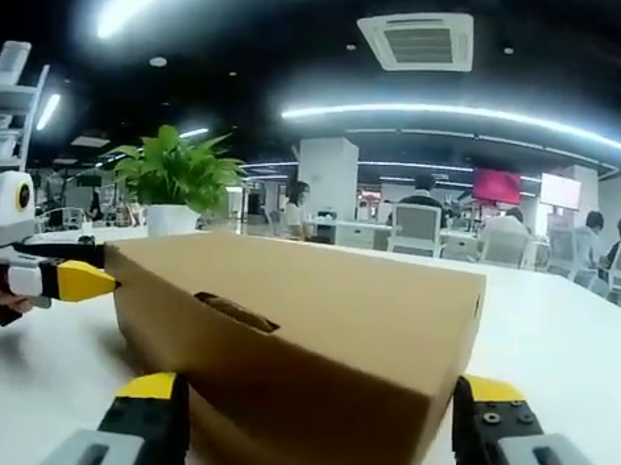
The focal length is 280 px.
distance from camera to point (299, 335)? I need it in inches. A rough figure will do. Somewhere near 3 inches.
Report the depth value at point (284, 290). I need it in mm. About 113 millimeters.
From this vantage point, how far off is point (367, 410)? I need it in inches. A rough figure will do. Approximately 2 inches.
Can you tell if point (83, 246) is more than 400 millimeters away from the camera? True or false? False.
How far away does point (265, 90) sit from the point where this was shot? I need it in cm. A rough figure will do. That's 339 centimeters.
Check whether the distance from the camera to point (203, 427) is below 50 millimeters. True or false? False.
